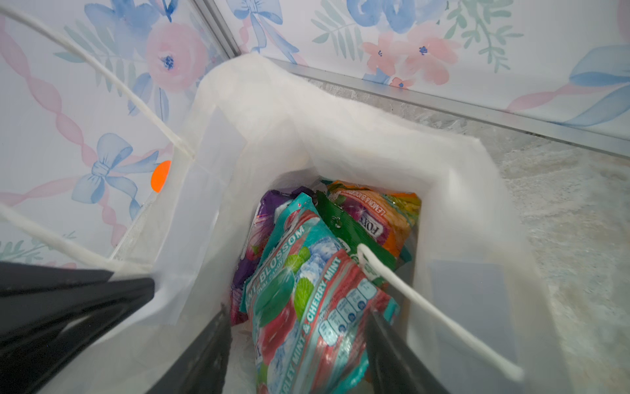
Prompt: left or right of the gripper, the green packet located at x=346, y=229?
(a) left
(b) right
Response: b

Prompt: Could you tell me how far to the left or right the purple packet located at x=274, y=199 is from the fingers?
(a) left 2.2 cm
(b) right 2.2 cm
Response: a

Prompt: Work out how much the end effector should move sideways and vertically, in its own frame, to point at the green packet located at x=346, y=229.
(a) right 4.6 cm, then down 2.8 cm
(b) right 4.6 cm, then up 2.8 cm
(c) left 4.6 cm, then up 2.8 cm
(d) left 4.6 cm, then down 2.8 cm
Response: a

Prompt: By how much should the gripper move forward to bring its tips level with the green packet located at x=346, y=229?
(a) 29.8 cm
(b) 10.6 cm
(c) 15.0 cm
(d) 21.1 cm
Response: b

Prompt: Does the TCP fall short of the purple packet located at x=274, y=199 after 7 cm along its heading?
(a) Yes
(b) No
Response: a

